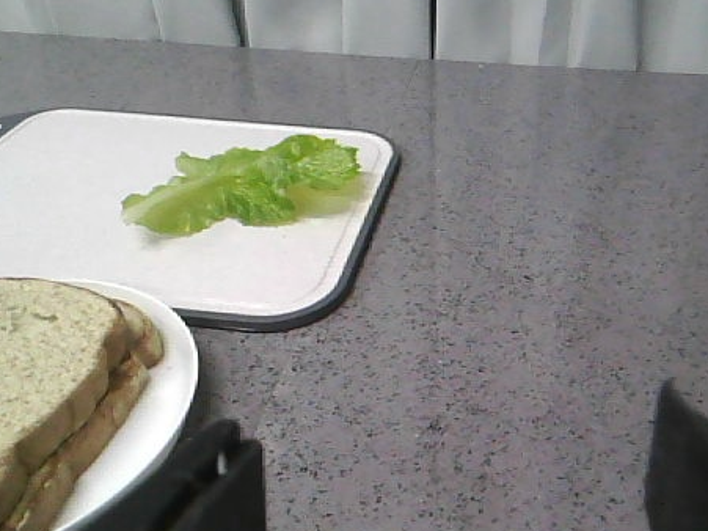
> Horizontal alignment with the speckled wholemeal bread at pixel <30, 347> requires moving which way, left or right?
Going by the photo, left.
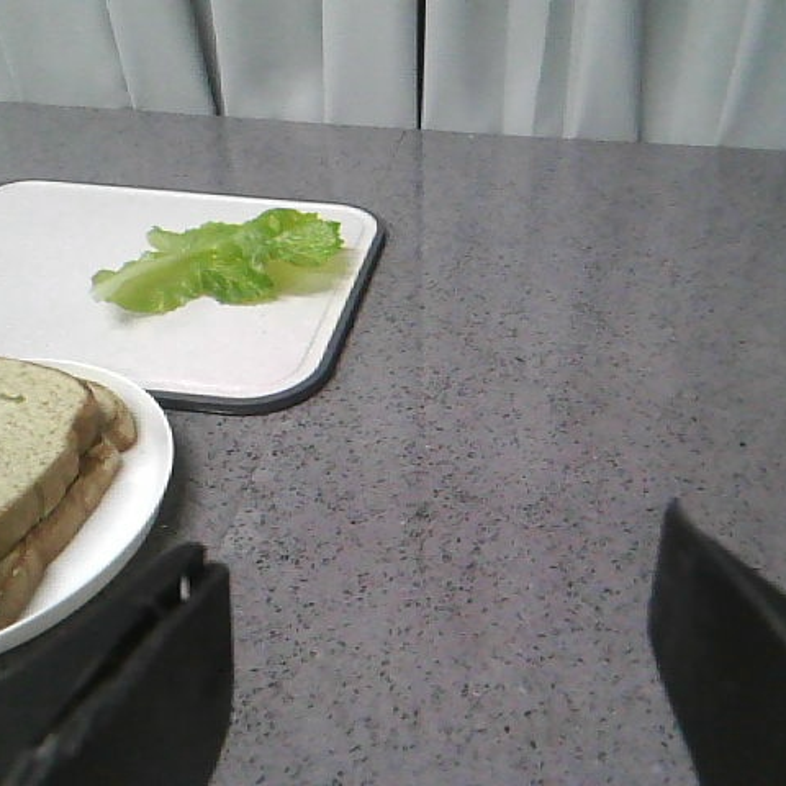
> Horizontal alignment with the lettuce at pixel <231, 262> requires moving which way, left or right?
Going by the photo, left.
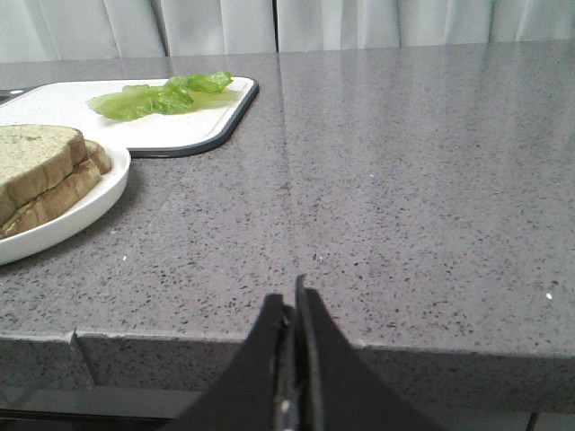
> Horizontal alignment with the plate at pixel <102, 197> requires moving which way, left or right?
Going by the photo, left.
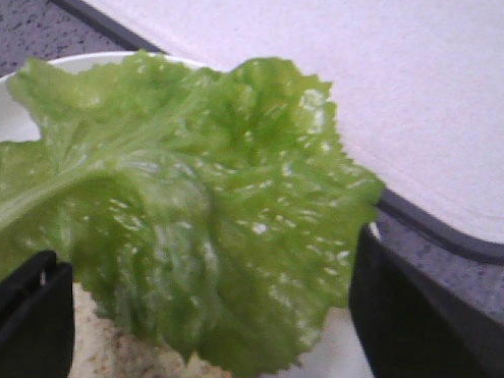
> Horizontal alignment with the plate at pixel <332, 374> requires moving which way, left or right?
Going by the photo, right.
